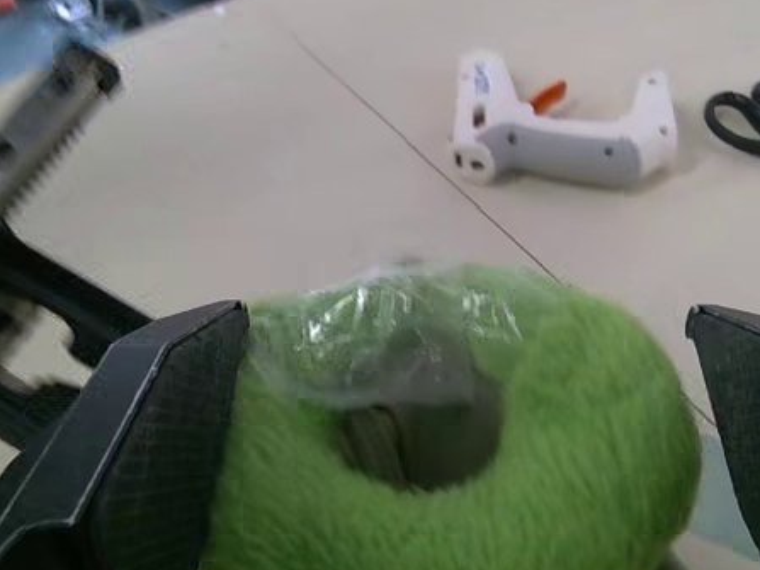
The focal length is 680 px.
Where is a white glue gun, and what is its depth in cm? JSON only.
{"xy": [502, 135], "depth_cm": 35.5}
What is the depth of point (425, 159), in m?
0.39
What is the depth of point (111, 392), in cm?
6.8
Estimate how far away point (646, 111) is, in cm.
34.8
